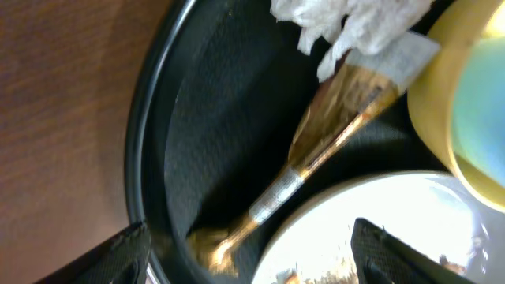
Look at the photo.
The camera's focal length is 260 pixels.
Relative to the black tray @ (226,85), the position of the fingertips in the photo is lower.
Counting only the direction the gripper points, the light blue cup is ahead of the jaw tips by 18 millimeters.
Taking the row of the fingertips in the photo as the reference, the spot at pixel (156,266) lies below it.
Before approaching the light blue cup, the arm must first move 94 millimeters to the right and 22 millimeters up.
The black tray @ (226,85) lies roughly 79 millimeters from the fingertips.
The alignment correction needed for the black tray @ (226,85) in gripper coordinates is 13 millimeters to the left and 39 millimeters up.
